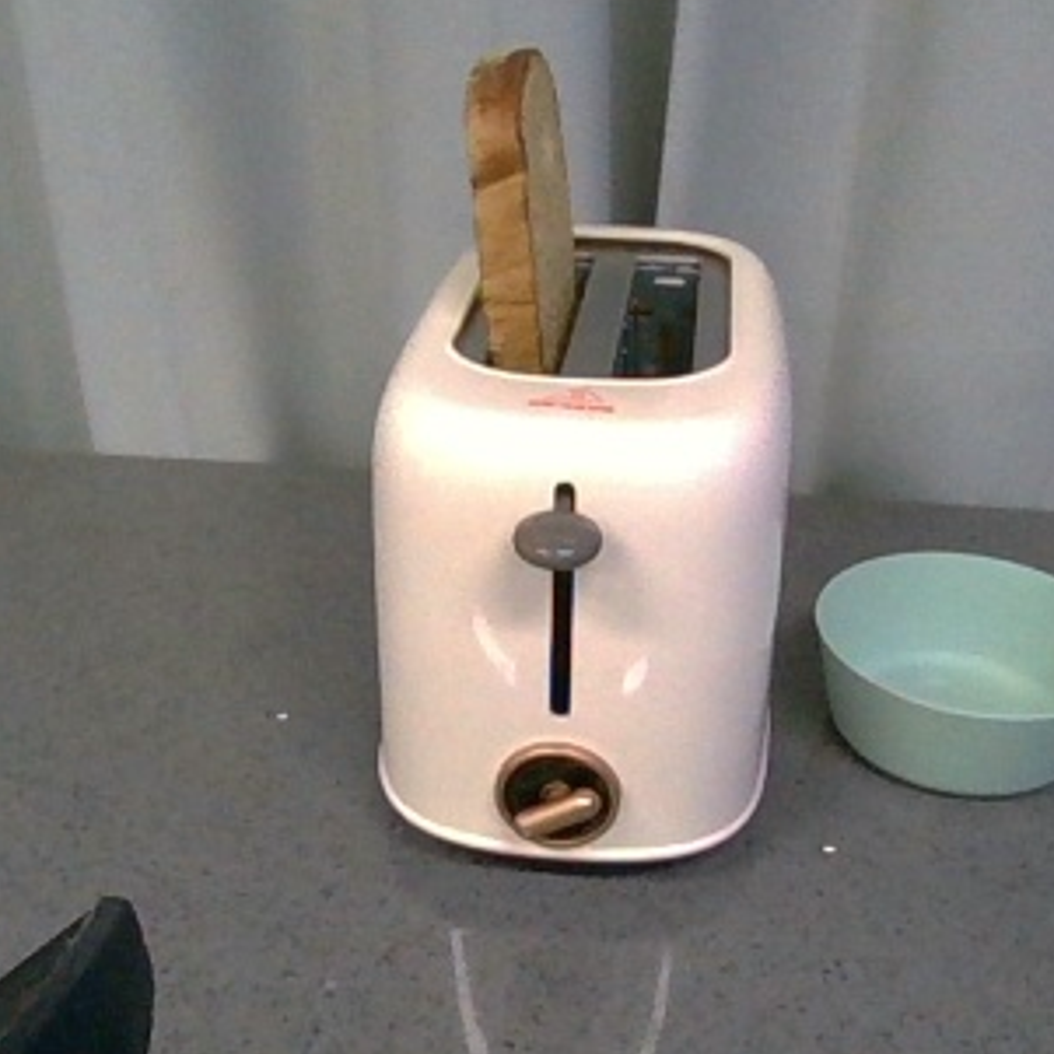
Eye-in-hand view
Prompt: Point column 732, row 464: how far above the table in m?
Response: It's 0.154 m up.

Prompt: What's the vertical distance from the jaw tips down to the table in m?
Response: The tips are 0.238 m up.

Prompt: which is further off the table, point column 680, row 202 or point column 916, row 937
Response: It's point column 680, row 202.

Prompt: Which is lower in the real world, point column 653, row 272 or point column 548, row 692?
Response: Point column 548, row 692 is lower.

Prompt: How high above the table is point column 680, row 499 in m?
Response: Its height is 0.147 m.

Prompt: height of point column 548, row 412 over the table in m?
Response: It's 0.165 m up.

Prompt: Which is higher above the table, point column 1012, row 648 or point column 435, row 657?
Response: Point column 435, row 657 is higher.

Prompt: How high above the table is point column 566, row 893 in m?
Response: Its height is 0.000 m.

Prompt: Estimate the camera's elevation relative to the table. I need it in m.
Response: The camera is at 0.309 m.

